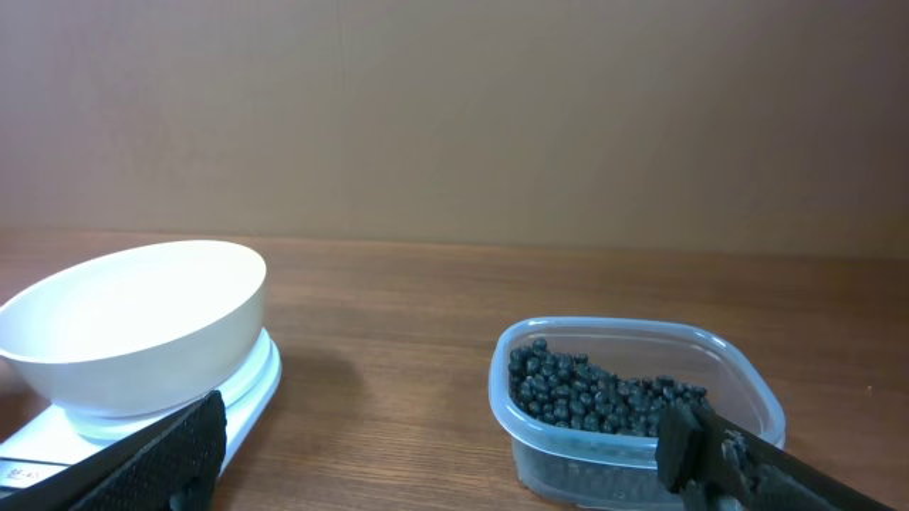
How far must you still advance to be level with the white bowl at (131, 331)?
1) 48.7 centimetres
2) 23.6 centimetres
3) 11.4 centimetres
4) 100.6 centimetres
2)
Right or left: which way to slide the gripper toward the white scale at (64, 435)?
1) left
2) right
1)
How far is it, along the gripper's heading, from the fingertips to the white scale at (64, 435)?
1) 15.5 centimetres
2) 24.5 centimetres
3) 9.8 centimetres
1)
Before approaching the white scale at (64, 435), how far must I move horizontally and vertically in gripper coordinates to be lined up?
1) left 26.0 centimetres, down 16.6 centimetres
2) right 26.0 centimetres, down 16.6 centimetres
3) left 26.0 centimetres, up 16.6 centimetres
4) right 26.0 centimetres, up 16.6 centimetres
1)
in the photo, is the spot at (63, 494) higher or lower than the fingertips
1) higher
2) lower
2)
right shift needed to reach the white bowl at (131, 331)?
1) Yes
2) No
2)
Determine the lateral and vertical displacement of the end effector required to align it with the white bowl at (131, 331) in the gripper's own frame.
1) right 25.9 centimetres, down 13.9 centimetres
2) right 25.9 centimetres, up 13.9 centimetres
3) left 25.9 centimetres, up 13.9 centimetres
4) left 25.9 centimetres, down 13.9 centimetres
4)
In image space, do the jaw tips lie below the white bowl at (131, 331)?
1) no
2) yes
2)
